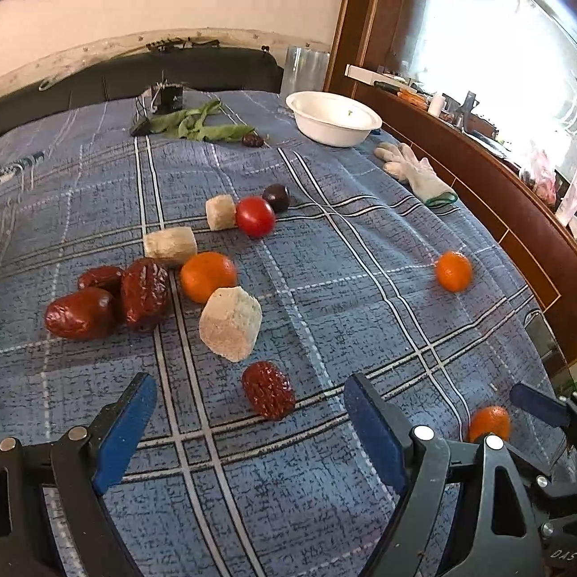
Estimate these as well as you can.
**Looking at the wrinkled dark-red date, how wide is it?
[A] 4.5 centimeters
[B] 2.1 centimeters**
[B] 2.1 centimeters

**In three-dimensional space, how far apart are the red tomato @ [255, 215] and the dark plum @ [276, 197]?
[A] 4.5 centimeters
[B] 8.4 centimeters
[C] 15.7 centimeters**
[A] 4.5 centimeters

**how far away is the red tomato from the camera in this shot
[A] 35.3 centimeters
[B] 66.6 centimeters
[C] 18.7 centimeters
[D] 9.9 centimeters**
[C] 18.7 centimeters

